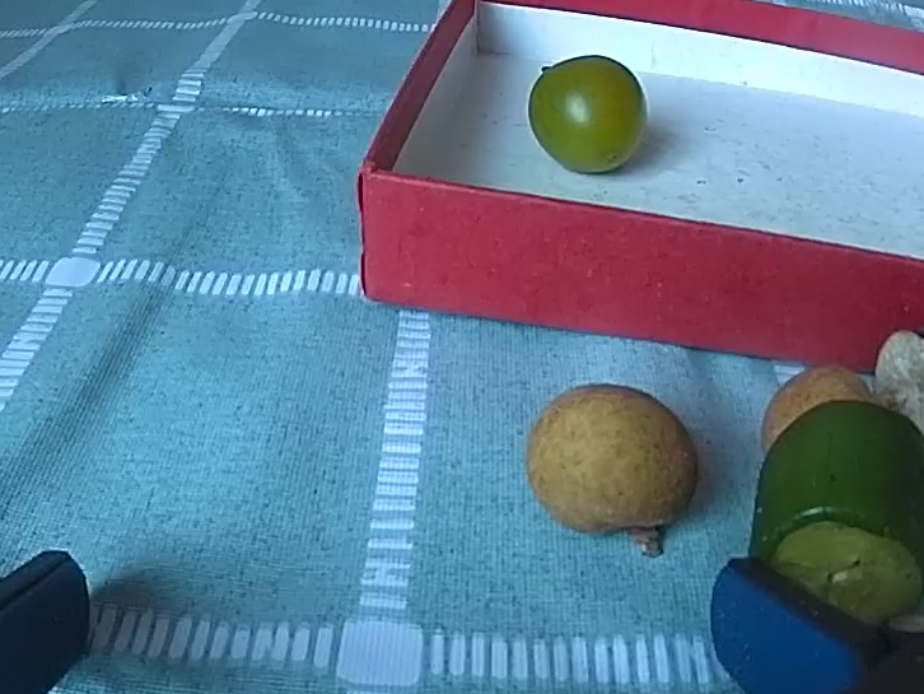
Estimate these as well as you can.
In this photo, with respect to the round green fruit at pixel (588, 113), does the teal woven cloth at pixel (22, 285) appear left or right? left
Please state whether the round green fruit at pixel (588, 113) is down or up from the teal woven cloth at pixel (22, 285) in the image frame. up
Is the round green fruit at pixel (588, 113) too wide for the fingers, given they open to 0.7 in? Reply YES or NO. YES
